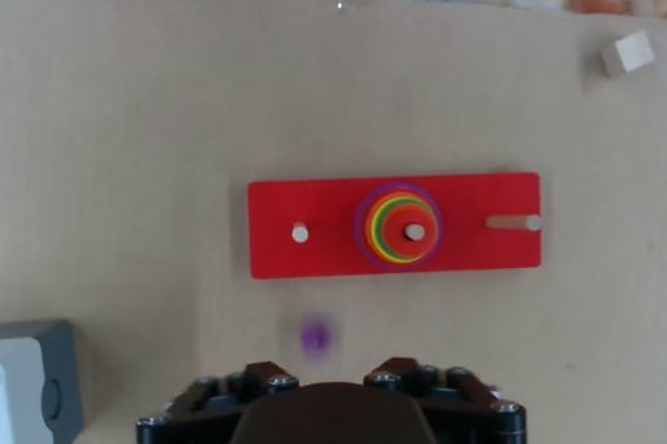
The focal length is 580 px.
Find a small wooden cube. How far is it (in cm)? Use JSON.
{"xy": [628, 56], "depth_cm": 35.4}
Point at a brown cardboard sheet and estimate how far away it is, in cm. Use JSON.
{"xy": [110, 132], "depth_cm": 35.1}
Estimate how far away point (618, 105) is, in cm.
37.4
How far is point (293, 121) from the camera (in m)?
0.359
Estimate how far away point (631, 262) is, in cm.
37.8
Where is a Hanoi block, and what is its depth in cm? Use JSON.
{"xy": [400, 246], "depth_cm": 31.1}
